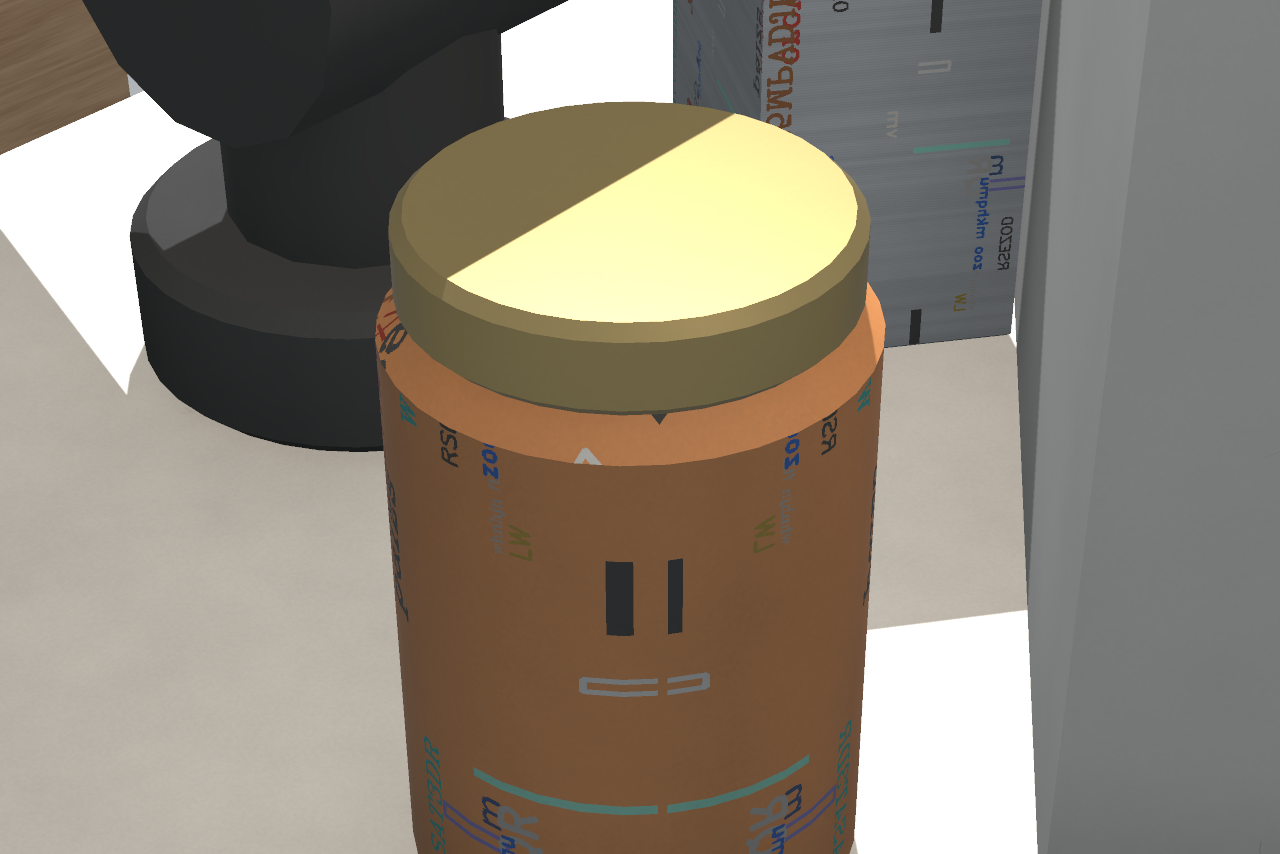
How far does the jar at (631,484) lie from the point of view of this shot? ~33.6 cm
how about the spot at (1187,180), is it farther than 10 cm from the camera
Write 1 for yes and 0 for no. 1
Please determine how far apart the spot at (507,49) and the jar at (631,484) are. ~37.2 cm
